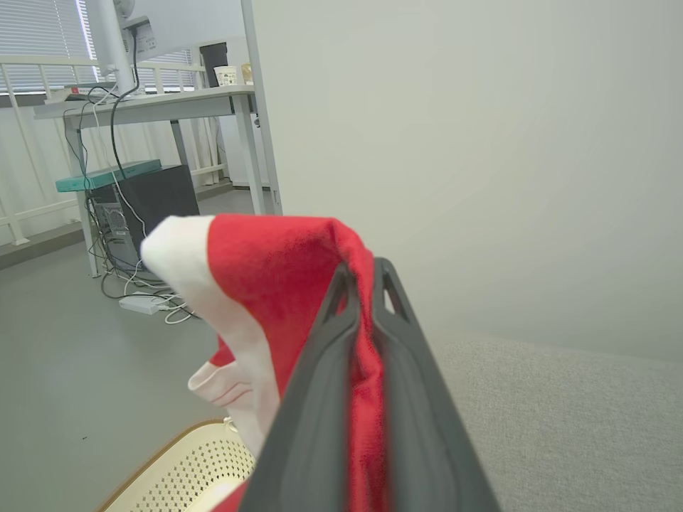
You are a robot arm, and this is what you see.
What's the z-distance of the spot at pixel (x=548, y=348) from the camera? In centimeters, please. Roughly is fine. Estimated at 47 centimeters.
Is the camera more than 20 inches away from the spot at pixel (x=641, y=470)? no
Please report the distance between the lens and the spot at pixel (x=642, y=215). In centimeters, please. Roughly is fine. That's 55 centimeters.
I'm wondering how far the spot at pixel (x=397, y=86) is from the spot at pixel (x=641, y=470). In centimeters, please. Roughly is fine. Estimated: 67 centimeters.
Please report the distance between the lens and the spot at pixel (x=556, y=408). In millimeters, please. It's 354 millimeters away.
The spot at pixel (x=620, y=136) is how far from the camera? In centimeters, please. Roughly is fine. Looks like 53 centimeters.
